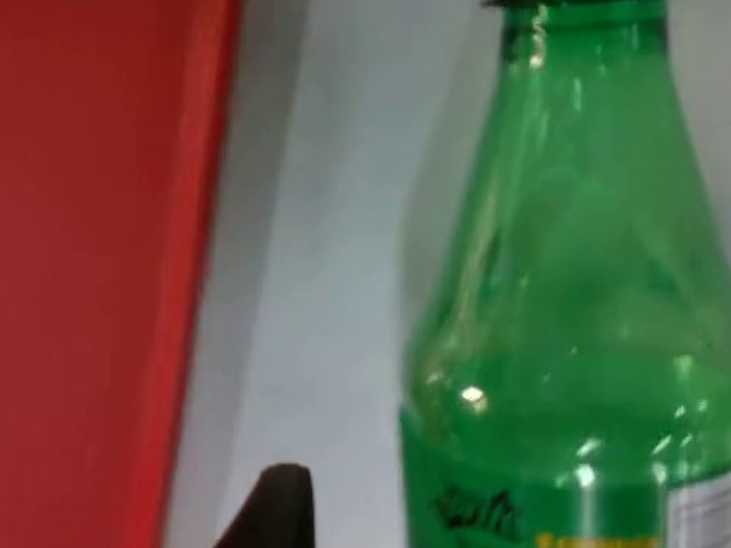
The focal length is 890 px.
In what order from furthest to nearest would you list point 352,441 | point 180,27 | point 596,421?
point 352,441 → point 180,27 → point 596,421

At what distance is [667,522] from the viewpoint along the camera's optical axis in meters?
0.134

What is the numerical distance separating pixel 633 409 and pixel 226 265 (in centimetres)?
9.4

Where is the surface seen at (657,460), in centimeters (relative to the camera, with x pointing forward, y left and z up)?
(13.3, -4.3, -2.8)

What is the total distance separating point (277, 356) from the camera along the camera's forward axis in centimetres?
19.7

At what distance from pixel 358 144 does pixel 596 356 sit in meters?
0.071

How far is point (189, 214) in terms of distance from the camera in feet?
0.605

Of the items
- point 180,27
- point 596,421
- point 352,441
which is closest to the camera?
point 596,421

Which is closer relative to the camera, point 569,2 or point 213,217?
point 569,2

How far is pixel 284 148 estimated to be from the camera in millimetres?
186

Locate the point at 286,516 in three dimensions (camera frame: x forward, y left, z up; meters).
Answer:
(0.097, 0.009, -0.026)

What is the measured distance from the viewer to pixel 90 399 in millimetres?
199

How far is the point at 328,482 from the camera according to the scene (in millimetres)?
203

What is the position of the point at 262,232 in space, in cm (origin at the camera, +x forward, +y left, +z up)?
(19.0, 2.2, 0.9)

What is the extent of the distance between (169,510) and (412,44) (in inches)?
4.66

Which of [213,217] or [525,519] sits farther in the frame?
[213,217]

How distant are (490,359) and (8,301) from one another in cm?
11.1

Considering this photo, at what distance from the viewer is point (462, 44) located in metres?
0.178

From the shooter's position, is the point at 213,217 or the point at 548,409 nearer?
the point at 548,409

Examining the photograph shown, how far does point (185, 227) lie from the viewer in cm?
18.6

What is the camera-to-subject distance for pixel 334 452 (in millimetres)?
201

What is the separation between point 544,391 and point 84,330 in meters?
0.107

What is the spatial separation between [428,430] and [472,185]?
0.175 ft
